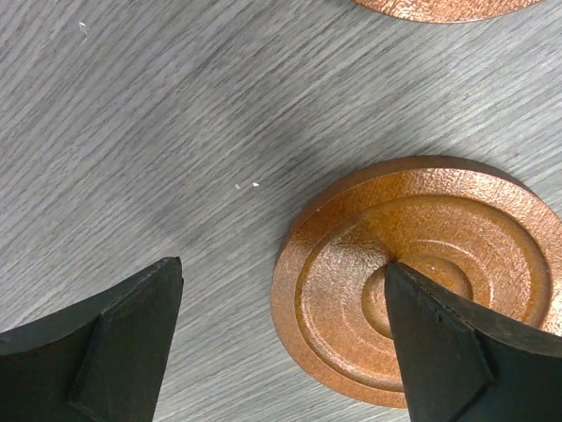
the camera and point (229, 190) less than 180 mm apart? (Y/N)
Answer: Y
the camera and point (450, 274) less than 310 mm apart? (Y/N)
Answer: Y
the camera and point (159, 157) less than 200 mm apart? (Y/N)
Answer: Y
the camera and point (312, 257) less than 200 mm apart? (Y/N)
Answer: Y
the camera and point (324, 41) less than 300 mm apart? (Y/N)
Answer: Y
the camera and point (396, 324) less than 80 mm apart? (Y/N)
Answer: N
